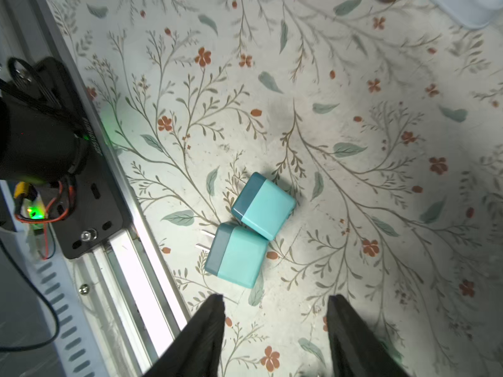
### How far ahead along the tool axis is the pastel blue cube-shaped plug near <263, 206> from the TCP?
3.6 in

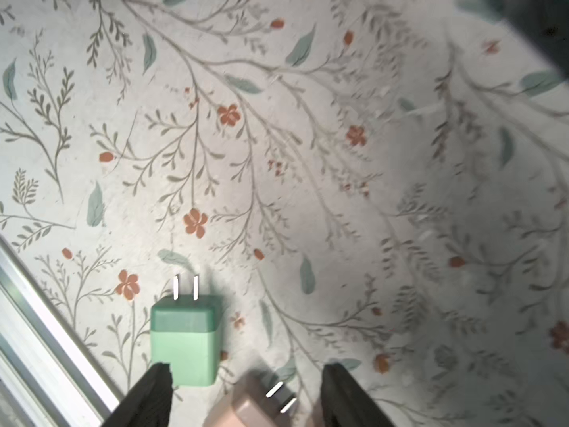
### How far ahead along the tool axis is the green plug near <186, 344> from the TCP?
2.0 in

